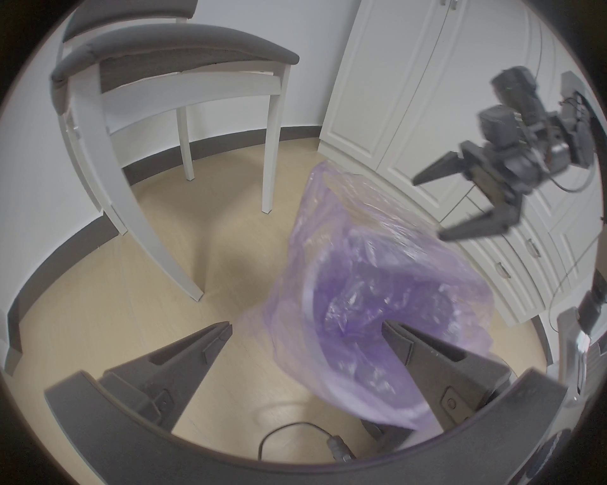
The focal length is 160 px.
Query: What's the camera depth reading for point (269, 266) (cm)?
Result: approximately 41.9 cm
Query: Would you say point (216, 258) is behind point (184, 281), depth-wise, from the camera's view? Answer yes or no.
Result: yes
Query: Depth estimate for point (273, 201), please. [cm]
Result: approximately 57.5 cm
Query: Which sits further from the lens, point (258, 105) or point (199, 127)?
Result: point (258, 105)
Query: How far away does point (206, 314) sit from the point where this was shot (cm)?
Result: approximately 31.3 cm
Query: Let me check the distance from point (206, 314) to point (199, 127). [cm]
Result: approximately 76.2 cm
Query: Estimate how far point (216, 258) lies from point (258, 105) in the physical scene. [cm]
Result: approximately 79.1 cm
